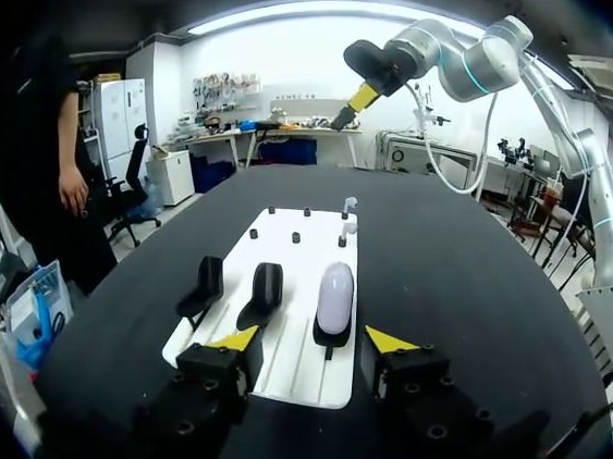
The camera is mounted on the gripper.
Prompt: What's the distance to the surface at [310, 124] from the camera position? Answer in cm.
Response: The camera is 256.5 centimetres from the surface at [310, 124].

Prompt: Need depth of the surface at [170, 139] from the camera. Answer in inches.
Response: About 111.6 inches from the camera.

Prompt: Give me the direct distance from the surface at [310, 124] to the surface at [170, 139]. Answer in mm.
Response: roughly 2111 millimetres

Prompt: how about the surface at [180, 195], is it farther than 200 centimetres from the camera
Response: yes

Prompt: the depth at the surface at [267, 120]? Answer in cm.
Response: 265.8 centimetres, roughly.

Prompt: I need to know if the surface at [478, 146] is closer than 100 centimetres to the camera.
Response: no

